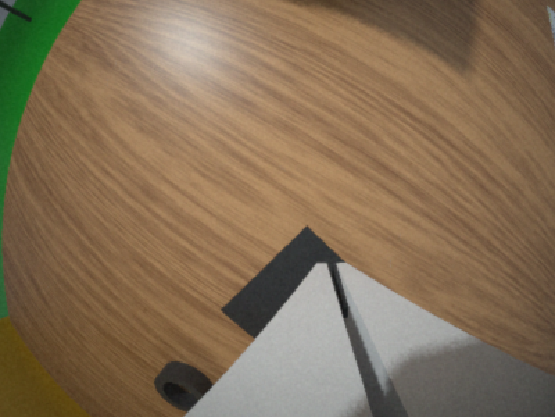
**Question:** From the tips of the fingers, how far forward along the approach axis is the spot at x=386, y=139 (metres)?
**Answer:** 0.026 metres

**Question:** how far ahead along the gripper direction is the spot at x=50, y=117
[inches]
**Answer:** 1.1 inches

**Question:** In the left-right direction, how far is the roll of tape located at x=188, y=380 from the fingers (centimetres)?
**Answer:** Left by 10.2 centimetres

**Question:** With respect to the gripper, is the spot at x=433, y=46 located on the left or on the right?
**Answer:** Right

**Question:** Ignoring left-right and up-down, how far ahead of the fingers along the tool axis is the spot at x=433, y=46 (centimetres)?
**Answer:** 2.8 centimetres

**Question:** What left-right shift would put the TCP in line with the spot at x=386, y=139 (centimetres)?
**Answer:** Right by 3.5 centimetres

